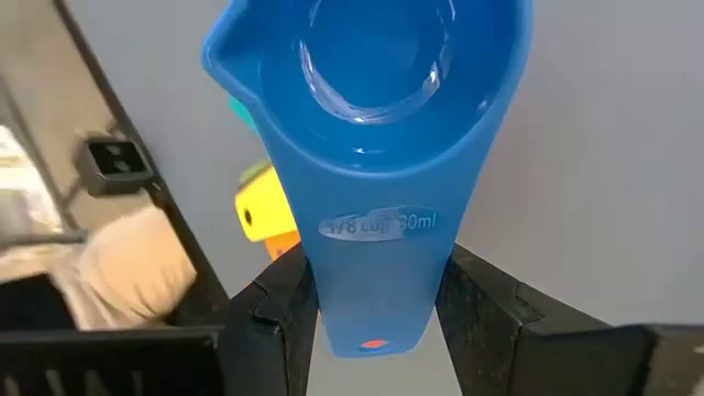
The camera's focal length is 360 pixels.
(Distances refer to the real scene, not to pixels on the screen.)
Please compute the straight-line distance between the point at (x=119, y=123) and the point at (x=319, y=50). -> Roughly 35.9 centimetres.
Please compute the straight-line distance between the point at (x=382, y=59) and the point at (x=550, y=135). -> Roughly 15.4 centimetres.
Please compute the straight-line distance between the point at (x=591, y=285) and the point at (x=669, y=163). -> Roughly 7.0 centimetres.
